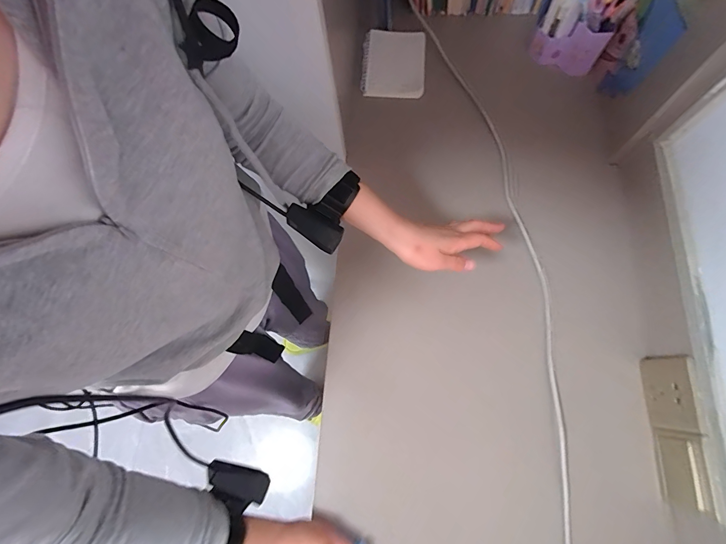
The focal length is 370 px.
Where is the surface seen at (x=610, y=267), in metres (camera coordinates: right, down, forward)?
(0.381, -0.006, 0.566)

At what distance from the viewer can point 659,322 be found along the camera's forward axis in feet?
1.66

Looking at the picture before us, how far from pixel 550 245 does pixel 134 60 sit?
2.023ft

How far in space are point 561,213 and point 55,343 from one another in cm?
68.0

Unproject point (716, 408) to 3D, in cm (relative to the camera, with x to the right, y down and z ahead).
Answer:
(40.7, 15.8, 42.2)

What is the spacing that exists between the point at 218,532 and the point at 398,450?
0.25 meters

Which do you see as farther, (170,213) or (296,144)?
(296,144)

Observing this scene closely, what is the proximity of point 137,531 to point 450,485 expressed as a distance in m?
0.37

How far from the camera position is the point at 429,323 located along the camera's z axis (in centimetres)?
59.1

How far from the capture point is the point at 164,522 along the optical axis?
0.34m

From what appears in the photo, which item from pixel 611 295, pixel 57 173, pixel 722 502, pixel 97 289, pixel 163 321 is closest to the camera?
pixel 57 173

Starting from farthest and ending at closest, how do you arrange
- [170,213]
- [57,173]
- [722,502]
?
[722,502], [170,213], [57,173]

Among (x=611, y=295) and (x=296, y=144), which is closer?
(x=296, y=144)

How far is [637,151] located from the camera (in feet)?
1.81

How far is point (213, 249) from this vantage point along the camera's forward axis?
0.30m

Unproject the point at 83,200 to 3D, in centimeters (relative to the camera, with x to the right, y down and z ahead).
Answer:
(-15.6, -4.0, 20.5)

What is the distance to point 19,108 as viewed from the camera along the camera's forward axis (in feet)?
0.56

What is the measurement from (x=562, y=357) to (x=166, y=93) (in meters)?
0.60

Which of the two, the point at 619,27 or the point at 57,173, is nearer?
the point at 57,173

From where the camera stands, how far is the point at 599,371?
20.92 inches

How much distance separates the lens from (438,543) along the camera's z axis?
460mm

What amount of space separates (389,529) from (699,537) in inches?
14.41

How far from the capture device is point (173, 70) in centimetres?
21.2
